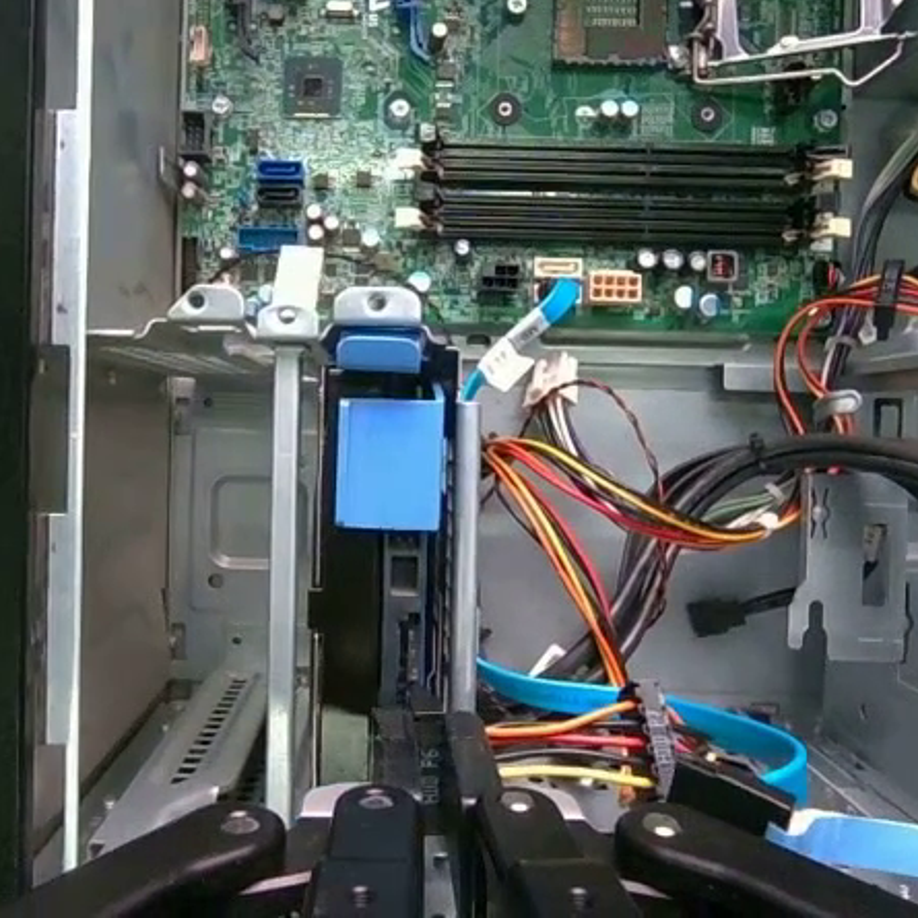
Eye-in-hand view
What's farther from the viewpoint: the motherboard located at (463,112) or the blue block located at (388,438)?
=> motherboard
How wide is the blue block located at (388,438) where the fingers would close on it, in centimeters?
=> 2.1
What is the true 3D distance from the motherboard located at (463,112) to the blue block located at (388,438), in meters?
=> 0.187
